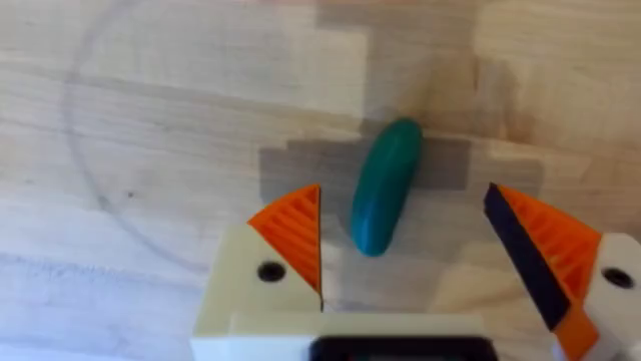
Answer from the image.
**Can you measure pixel [408, 284] to pixel [414, 165] (inches)?**
The distance of pixel [408, 284] from pixel [414, 165] is about 4.1 in.

**Between pixel [108, 283] and pixel [131, 198], how far is it (inches)?**
Measured point to point, pixel [131, 198] and pixel [108, 283] are 3.1 in apart.

**Camera-to-pixel [427, 152] range (inches)?**
The z-distance from the camera to pixel [427, 152] is 9.1 in.

**Which has the larger depth value, pixel [414, 165] or pixel [367, 258]?**
Comparing pixel [367, 258] and pixel [414, 165], the more distant object is pixel [367, 258].

**does the camera sit more than 4.9 in from pixel [131, 198]
Return a boolean.**
True

**Not the pixel distance, the real one: how far is pixel [427, 152] from pixel [367, 258] (inches)?**
The distance separating pixel [427, 152] and pixel [367, 258] is roughly 3.4 in.

**What distance separates pixel [35, 72] from the camera (inches)?**
From where the picture was taken, pixel [35, 72] is about 8.7 in away.

**distance camera pixel [408, 284]
[inches]**
Relative to the camera, pixel [408, 284] sits at a depth of 10.6 in.

